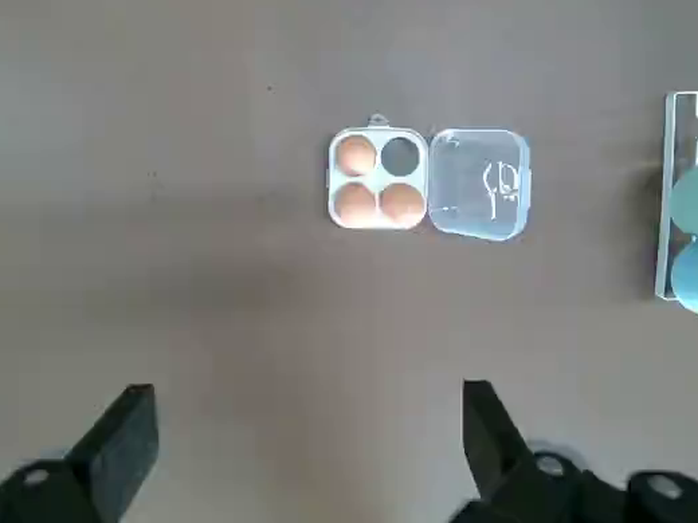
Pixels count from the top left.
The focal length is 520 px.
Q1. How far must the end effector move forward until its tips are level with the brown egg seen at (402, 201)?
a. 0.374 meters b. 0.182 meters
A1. a

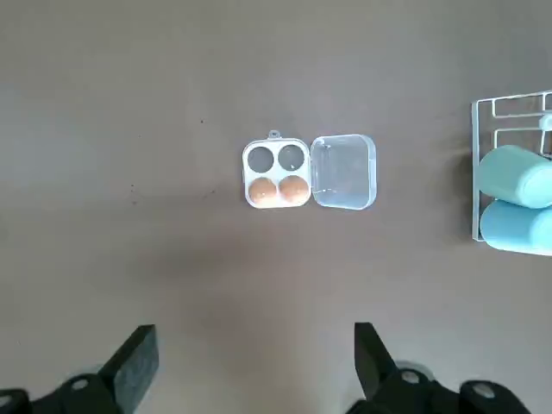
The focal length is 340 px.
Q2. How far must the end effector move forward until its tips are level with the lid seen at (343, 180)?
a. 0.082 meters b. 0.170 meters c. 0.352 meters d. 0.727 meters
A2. c

